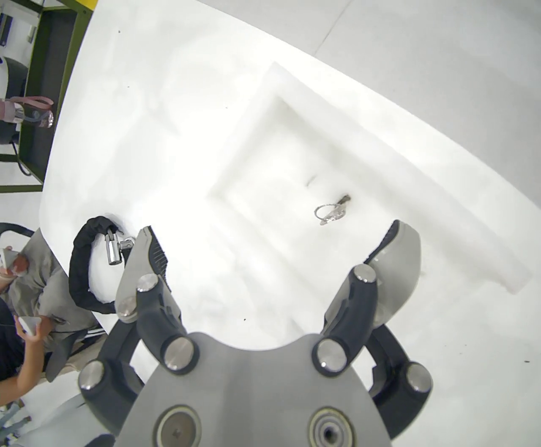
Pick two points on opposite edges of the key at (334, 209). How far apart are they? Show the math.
Physical size ≈ 3.0 cm
Opposite edges: (316, 217), (346, 205)
Size in the image = √((346 − 316)² + (217 − 205)²) = 32 px
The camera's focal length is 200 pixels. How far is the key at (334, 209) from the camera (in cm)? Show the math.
Distance from the camera = focal length × physical size / size in the image = 200 × 3.0 / 32 = 18.8 cm
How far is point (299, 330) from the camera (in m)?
0.24
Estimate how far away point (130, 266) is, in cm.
9.3
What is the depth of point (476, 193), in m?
0.15
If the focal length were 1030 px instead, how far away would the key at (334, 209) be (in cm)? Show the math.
Distance from the camera = focal length × physical size / size in the image = 1030 × 3.0 / 32 = 96.6 cm
